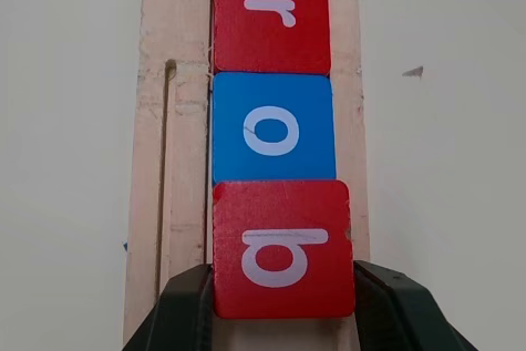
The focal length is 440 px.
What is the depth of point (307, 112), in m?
0.114
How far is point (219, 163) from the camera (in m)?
0.110
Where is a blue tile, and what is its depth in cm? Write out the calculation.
Pixel: (272, 120)
Opposite edges: (213, 128), (332, 128)
Span in pixels = 332 - 213 = 119 px
Physical span ≈ 3.1 cm
Depth = focal length * physical span / span in pixels = 440 * 3.1 / 119 = 11.5 cm
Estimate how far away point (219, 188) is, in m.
0.096
